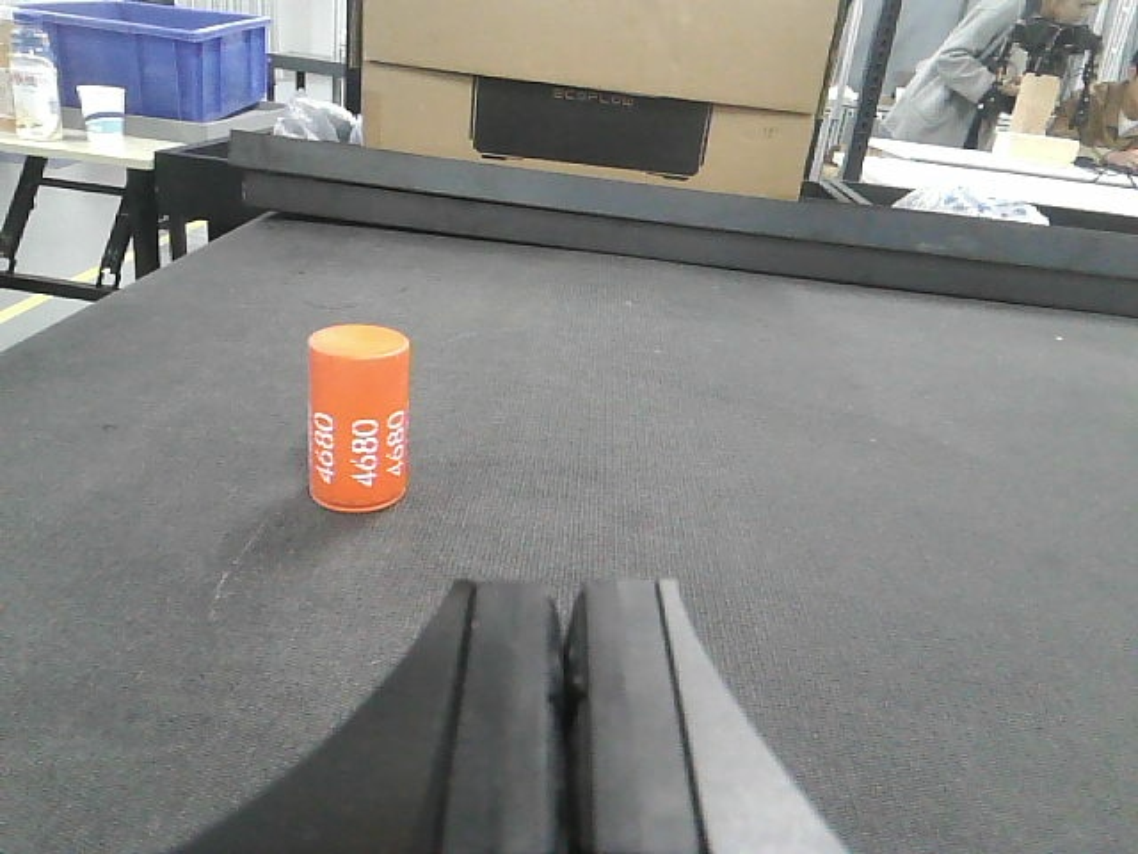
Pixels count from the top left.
Prompt: If the photo were rotated a quarter turn counterclockwise, would the paper cup end up nearer the bottom or top?
Response: bottom

Prompt: If we cropped this photo down to only its right half, would the paper cup still be in it?
Response: no

